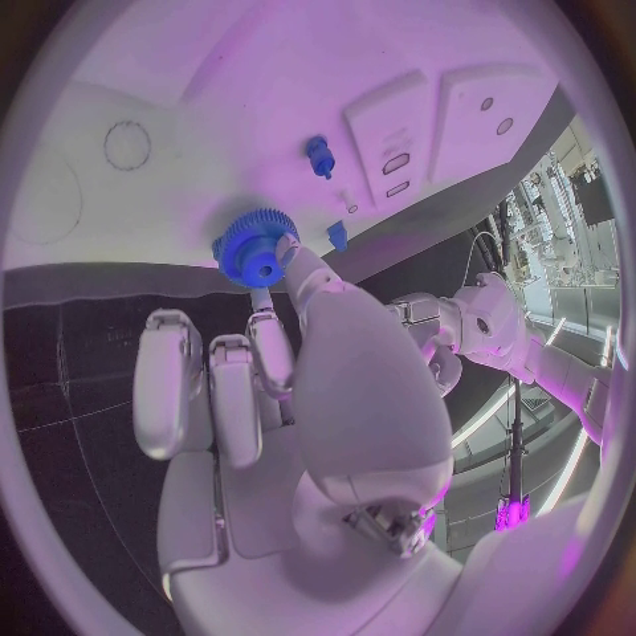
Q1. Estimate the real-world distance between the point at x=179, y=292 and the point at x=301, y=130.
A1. About 20.0 cm.

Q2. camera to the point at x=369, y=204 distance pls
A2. About 17.5 cm.

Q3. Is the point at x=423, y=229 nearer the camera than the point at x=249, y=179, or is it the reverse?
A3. The point at x=249, y=179.

